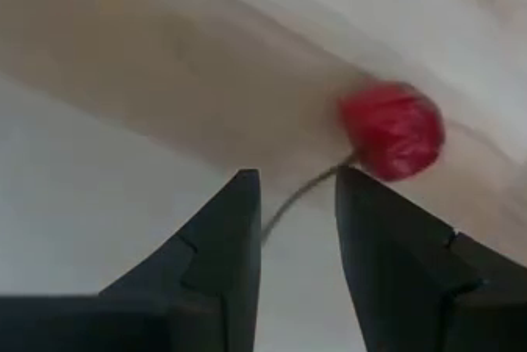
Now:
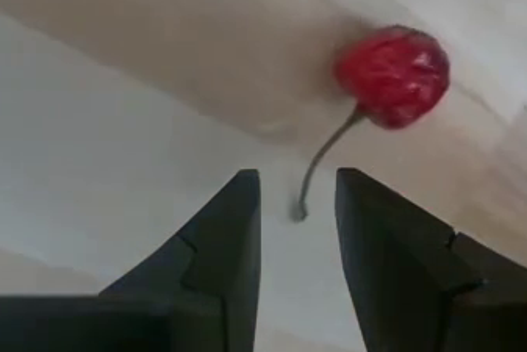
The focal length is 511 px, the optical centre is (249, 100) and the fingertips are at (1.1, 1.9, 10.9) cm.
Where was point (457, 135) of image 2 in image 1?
[466, 176]
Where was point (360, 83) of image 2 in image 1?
[362, 133]
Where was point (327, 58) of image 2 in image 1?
[333, 110]
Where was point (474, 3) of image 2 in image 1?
[481, 52]
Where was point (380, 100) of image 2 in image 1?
[386, 152]
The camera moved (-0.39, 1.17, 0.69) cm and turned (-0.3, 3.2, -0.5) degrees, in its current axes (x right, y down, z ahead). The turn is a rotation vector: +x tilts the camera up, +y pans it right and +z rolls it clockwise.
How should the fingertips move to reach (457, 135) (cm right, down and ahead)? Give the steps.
Same point in image 1: (466, 176)
Lens distortion: small
Without the rotation = (466, 176) rotated by (0.3, -3.2, 0.5) degrees = (432, 173)
Disparity in y = 173 - 135 = 38 px
Pixels from centre = 173 - 100 = 73 px
Depth = (focal length · move down - pixels from centre · move ahead) / disparity = (511 · 1.17 - 73 · 0.69) / 38 = (597.87 - 50.37) / 38 = 547.5 / 38 = 14.4 cm
Right of the camera = (x - centre x) · depth / focal length = (457 - 249) · 14.4 / 511 = 5.9 cm
Down from the camera = (y - centre y) · depth / focal length = (135 - 100) · 14.4 / 511 = 1.0 cm
Offset = (right, down, depth) - fingertips = (5.9, 1.0, 14.4) - (1.1, 1.9, 10.9) = (4.8, -0.9, 3.5) cm
Is that point where the fingertips would close? no
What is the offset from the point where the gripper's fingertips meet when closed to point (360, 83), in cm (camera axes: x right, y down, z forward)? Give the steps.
Same point in image 1: (362, 133)
Lens distortion: small
Without the rotation = (362, 133) rotated by (0.3, -3.2, 0.5) degrees = (332, 131)
Disparity in y = 131 - 83 = 48 px
Pixels from centre = 131 - 100 = 31 px
Depth = (focal length · move down - pixels from centre · move ahead) / disparity = (511 · 1.17 - 31 · 0.69) / 48 = (597.87 - 21.39) / 48 = 576.48 / 48 = 12.0 cm
Right of the camera = (x - centre x) · depth / focal length = (360 - 249) · 12.0 / 511 = 2.6 cm
Down from the camera = (y - centre y) · depth / focal length = (83 - 100) · 12.0 / 511 = -0.4 cm
Offset = (right, down, depth) - fingertips = (2.6, -0.4, 12.0) - (1.1, 1.9, 10.9) = (1.5, -2.3, 1.1) cm
Is that point where the fingertips would close? no
